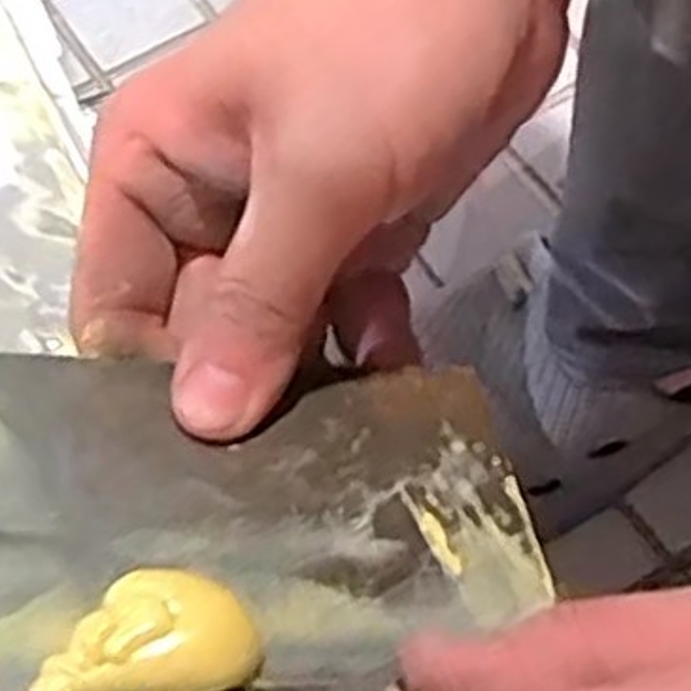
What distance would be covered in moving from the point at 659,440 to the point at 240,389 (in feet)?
1.07

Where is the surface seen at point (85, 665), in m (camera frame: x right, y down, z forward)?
(-0.043, 0.052, 0.202)

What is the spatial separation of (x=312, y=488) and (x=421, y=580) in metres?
0.03

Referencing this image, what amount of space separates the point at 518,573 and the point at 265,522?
5.1 cm

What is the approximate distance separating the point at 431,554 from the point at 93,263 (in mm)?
91

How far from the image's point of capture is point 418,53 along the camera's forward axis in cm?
23.4

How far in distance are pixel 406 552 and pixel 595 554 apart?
0.31 metres

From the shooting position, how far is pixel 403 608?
0.23 meters

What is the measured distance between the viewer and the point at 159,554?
0.23 meters

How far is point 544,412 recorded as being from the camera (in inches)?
19.71

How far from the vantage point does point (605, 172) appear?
15.10 inches

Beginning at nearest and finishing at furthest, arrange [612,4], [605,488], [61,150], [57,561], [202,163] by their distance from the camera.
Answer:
1. [57,561]
2. [202,163]
3. [612,4]
4. [61,150]
5. [605,488]

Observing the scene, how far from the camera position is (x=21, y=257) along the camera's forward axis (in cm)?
41.9

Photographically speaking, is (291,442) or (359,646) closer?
(359,646)

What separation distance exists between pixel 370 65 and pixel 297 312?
0.166 feet

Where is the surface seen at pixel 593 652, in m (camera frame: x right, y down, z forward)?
(0.041, 0.051, 0.208)

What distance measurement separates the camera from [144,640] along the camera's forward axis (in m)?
0.20

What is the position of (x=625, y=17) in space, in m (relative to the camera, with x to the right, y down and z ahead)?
(0.076, -0.089, 0.332)

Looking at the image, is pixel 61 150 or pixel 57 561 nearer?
pixel 57 561

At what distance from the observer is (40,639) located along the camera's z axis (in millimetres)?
211

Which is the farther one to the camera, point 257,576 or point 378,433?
point 378,433

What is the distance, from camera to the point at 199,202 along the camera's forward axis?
10.23 inches

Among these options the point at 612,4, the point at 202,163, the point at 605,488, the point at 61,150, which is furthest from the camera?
the point at 605,488
